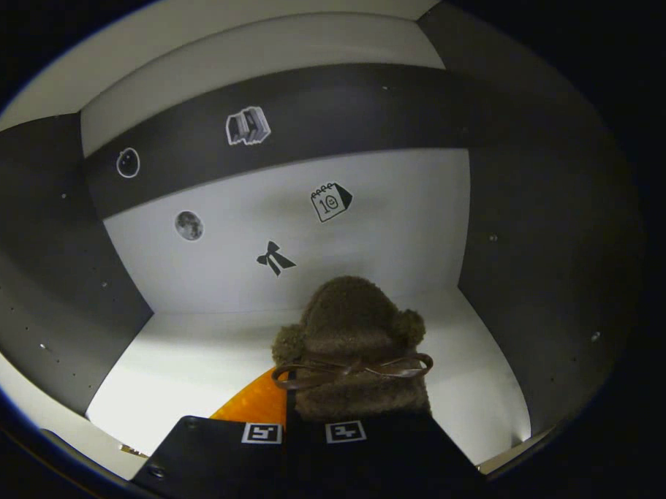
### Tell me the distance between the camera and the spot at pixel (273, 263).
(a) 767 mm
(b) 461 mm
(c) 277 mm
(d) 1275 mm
(c) 277 mm

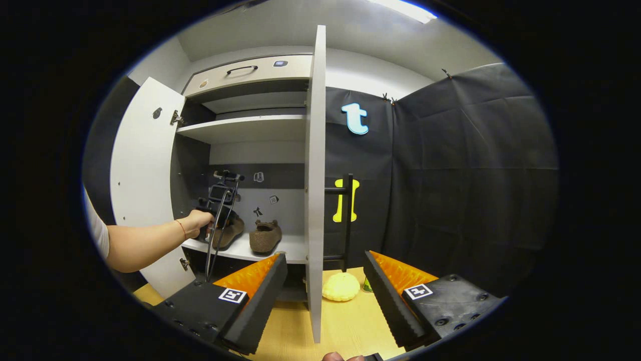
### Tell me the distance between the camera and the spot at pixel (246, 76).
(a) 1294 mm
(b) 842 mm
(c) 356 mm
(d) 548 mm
(c) 356 mm

